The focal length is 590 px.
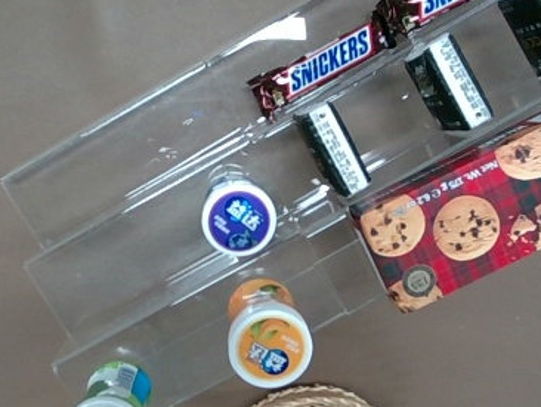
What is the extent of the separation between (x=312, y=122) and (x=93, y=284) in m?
0.28

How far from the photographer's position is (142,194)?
0.56m

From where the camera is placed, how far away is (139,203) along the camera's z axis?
0.56m

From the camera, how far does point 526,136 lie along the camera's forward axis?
1.326 ft

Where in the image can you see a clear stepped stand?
(293,162)

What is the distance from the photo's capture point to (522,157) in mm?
403

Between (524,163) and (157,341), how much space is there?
322mm

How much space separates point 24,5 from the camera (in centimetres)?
53.8

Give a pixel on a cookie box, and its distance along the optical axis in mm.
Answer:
[529,193], 407 mm

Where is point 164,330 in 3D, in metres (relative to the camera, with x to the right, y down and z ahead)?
(-0.094, 0.114, 0.516)

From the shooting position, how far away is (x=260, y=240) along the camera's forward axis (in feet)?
1.28

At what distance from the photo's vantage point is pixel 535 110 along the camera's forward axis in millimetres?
444

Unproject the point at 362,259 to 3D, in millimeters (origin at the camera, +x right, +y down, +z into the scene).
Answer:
(69, 42, 444)

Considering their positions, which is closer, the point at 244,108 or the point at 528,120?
the point at 528,120

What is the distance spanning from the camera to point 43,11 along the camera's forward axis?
54.1 centimetres

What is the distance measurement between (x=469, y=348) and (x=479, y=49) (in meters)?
0.30

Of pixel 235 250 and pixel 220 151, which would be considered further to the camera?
pixel 220 151

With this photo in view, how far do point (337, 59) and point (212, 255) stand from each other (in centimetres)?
22.7

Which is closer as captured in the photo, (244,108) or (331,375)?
(244,108)
